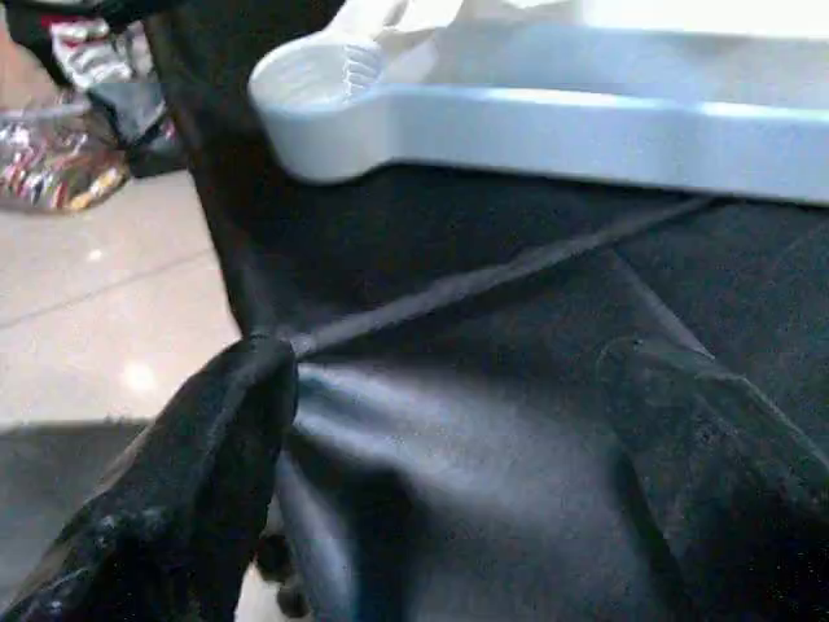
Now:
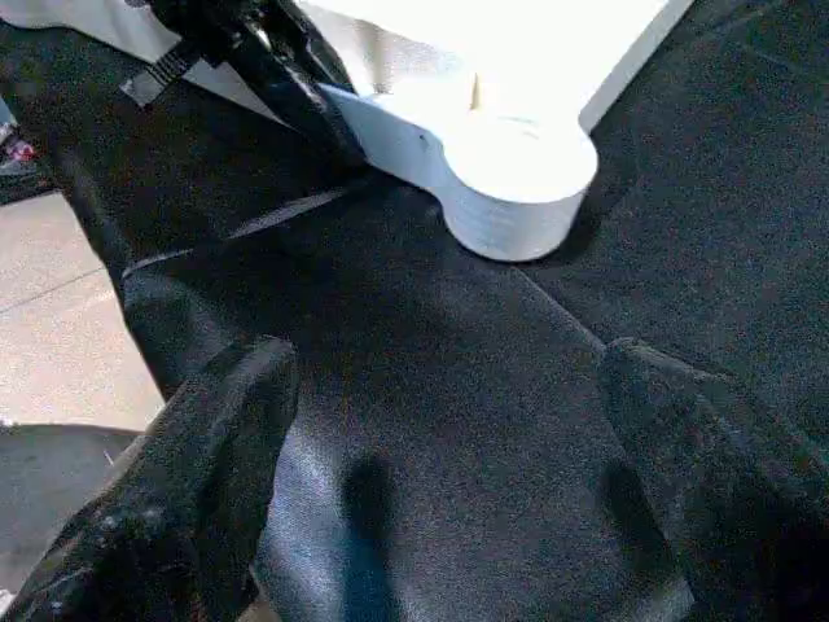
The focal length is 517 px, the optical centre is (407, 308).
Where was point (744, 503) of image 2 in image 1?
on the gripper
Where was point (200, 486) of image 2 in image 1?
on the gripper
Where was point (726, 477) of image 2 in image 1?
on the gripper
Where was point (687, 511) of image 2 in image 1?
on the gripper
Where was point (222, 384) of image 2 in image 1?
on the gripper
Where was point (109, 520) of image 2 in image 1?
on the gripper
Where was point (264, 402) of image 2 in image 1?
on the gripper
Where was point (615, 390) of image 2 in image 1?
on the gripper
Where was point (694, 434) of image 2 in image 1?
on the gripper
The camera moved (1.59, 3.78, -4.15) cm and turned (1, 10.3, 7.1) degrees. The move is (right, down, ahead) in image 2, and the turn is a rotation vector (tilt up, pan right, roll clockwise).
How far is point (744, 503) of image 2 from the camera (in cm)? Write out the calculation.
Same point in image 1: it moves with the camera, so can't triangulate
Depth ≈ 6.4 cm
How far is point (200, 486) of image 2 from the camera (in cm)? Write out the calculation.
Same point in image 1: it moves with the camera, so can't triangulate
Depth ≈ 6.2 cm
